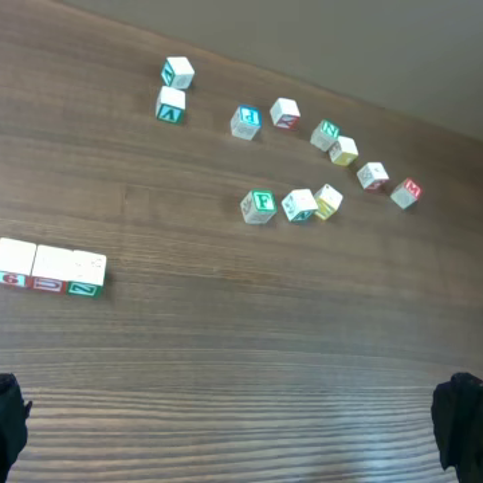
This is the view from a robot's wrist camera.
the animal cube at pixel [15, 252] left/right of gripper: left
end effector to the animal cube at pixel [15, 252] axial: 10 inches
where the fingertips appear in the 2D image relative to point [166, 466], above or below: above
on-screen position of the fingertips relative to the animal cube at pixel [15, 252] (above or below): below
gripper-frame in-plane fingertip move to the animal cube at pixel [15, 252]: 7 inches left and 4 inches down
